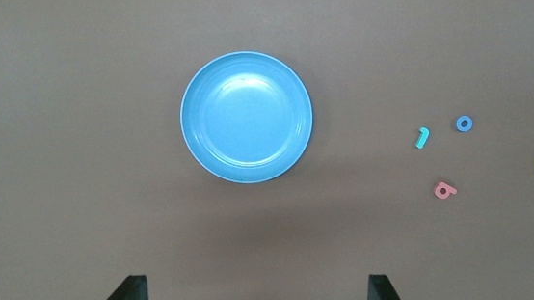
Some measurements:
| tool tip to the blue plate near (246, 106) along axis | 42 centimetres |
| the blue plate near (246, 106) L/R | left |
